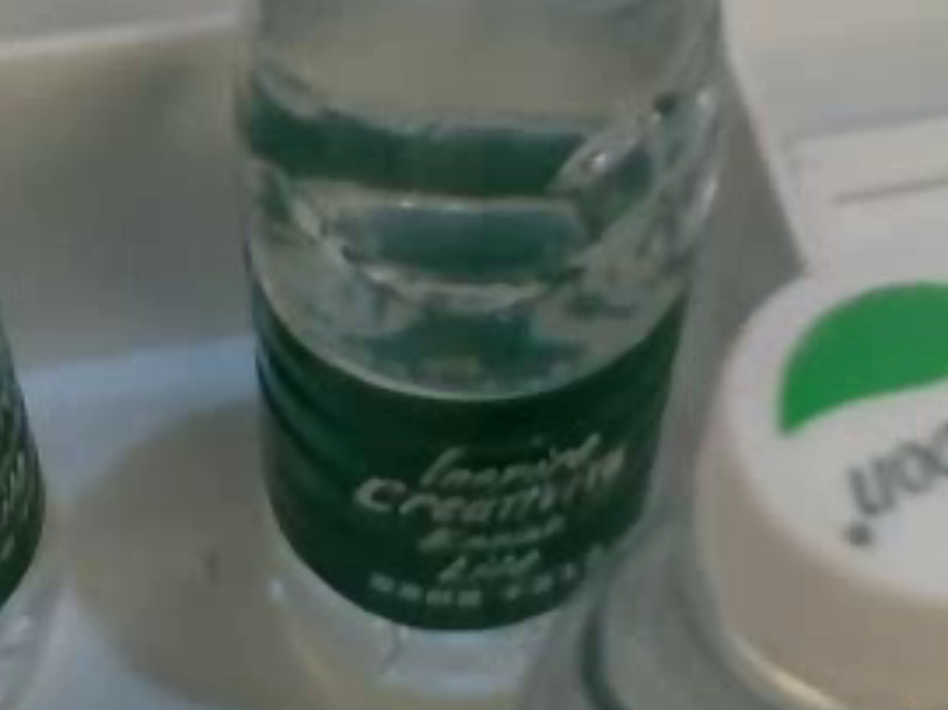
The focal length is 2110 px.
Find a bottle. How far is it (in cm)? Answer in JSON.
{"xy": [480, 110], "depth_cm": 22.6}
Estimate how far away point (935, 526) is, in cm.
14.5
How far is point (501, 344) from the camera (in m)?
0.253
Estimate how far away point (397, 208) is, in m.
0.237
